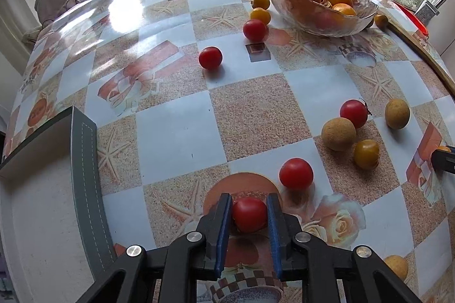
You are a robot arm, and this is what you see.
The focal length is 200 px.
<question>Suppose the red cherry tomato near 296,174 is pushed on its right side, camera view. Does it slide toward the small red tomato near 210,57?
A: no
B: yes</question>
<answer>B</answer>
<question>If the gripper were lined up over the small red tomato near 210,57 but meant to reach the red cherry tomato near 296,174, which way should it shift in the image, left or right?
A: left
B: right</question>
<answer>B</answer>
